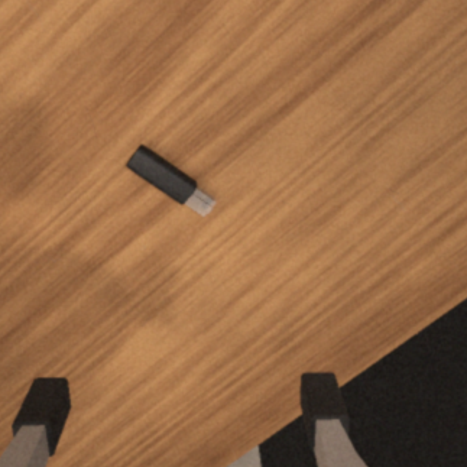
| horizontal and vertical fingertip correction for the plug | 1.7 cm left and 1.0 cm up |
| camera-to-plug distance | 28.5 cm |
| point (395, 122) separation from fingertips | 20.7 cm |
